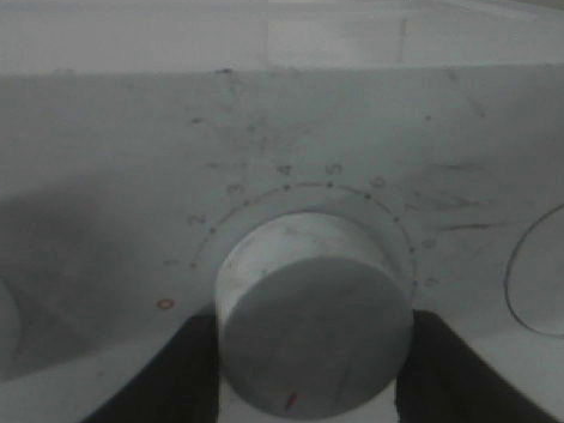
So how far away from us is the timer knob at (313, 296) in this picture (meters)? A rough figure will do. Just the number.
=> 0.11
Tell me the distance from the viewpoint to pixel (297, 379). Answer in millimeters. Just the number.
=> 112
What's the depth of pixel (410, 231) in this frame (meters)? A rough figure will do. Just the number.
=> 0.12
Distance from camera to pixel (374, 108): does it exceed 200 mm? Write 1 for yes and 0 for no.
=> 0
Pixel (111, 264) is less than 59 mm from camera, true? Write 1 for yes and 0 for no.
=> 0
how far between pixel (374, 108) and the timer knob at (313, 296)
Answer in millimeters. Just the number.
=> 37
